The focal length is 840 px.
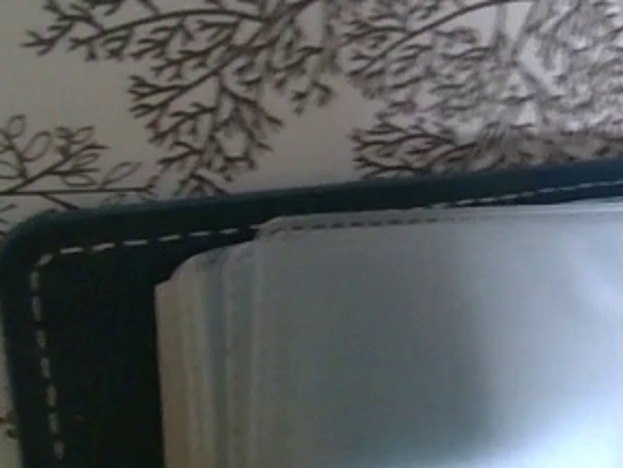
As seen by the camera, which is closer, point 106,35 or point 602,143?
point 106,35

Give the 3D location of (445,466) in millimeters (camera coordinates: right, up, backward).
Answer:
(16, -28, -98)

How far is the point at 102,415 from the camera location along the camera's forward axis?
0.286ft

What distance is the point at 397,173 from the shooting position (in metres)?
0.097

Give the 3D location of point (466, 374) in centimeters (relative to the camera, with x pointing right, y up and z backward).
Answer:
(1.8, -1.6, -9.6)

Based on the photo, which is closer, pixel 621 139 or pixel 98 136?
pixel 98 136

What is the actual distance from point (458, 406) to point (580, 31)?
48 mm

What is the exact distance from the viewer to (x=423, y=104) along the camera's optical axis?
0.096 metres

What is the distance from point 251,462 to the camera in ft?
0.297

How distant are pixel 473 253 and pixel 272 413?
1.09 inches

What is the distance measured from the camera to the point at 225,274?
0.279ft

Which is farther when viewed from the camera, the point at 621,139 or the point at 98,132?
the point at 621,139

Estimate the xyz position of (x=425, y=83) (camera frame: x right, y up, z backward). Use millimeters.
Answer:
(13, 17, -95)

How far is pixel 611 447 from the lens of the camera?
0.351ft

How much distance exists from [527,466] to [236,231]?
0.048 m

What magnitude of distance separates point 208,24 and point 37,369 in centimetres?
3.8

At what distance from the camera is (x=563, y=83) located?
0.332 ft

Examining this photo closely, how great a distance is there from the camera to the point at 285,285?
87 millimetres

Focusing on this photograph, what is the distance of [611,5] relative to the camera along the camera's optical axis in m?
0.101
